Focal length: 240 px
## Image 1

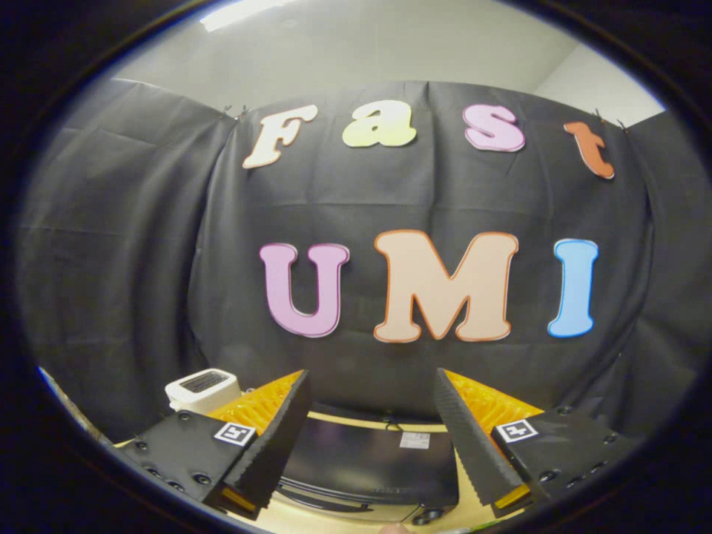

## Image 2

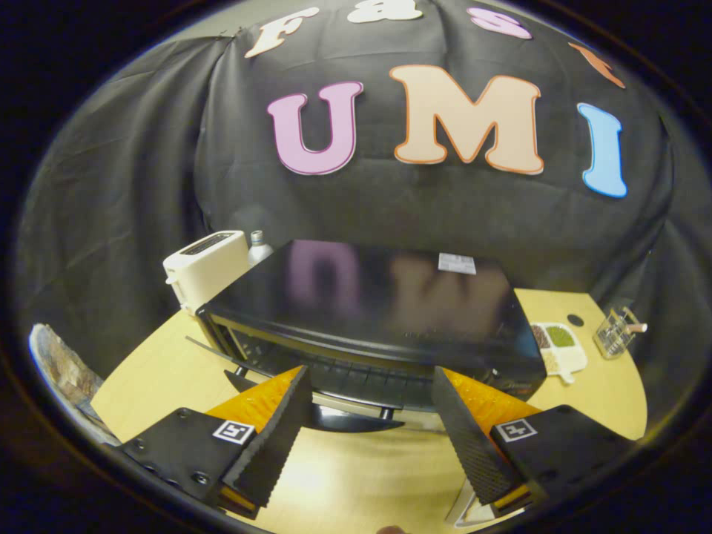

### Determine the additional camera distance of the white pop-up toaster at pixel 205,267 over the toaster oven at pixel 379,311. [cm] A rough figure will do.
Measured from the camera, the white pop-up toaster at pixel 205,267 sits behind the toaster oven at pixel 379,311 by 25cm.

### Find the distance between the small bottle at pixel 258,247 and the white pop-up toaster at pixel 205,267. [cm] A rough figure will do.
The estimated distance from the white pop-up toaster at pixel 205,267 to the small bottle at pixel 258,247 is 14cm.

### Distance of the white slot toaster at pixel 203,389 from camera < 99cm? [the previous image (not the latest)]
Yes.

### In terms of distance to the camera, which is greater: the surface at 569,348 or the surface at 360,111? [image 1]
Depth comparison of the surface at 569,348 and the surface at 360,111: the farther is the surface at 360,111.

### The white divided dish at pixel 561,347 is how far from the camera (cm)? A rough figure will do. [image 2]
The white divided dish at pixel 561,347 appears at a camera distance of 31cm.

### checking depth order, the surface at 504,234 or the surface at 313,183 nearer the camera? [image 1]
Of the surface at 504,234 and the surface at 313,183, the lower depth value goes to the surface at 504,234.

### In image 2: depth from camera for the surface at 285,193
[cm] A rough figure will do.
The surface at 285,193 lies at roughly 67cm from the camera.

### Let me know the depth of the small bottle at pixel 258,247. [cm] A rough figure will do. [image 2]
The distance from the camera to the small bottle at pixel 258,247 comes out to 46cm.

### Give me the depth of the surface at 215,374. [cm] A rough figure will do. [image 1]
In camera coordinates, the surface at 215,374 has a depth of 55cm.

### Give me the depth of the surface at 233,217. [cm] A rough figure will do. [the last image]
The camera sees the surface at 233,217 at a depth of 78cm.

